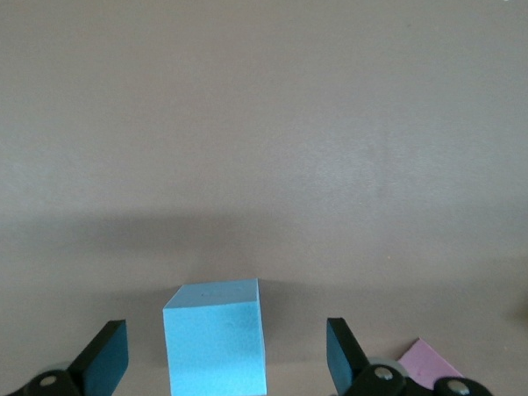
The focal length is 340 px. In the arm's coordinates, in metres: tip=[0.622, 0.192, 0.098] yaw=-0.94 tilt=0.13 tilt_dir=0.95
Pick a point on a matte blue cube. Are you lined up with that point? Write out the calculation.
Matte blue cube: pixel (215, 344)
Where the gripper would land: (235, 296)
Gap right in the image ≈ -0.012 m
Gap up in the image ≈ -0.026 m
Image right, in the arm's axes = (cos(yaw), sin(yaw)) = (cos(-0.94), sin(-0.94)) = (0.590, -0.808)
Image up, in the arm's axes = (-sin(yaw), cos(yaw)) = (0.808, 0.590)
Move = gap right · image right + gap up · image up = -0.012 · (0.590, -0.808) + (-0.026) · (0.808, 0.590) = (-0.028, -0.006) m
Target = tip + move = (0.622, 0.192) + (-0.028, -0.006) = (0.594, 0.186) m
Distance to move = √((-0.028)² + (-0.006)²) = 0.029 m
Lined up (within 0.02 m)? 0.029 ≥ 0.02, so no
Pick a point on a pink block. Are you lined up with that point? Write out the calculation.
Pink block: pixel (425, 366)
Where the gripper would land: (235, 296)
Gap right in the image ≈ 0.134 m
Gap up in the image ≈ -0.059 m
Image right, in the arm's axes = (cos(yaw), sin(yaw)) = (cos(-0.94), sin(-0.94)) = (0.590, -0.808)
Image up, in the arm's axes = (-sin(yaw), cos(yaw)) = (0.808, 0.590)
Move = gap right · image right + gap up · image up = 0.134 · (0.590, -0.808) + (-0.059) · (0.808, 0.590) = (0.031, -0.143) m
Target = tip + move = (0.622, 0.192) + (0.031, -0.143) = (0.653, 0.049) m
Distance to move = √(0.031² + (-0.143)²) = 0.146 m
Lined up (within 0.02 m)? 0.146 ≥ 0.02, so no
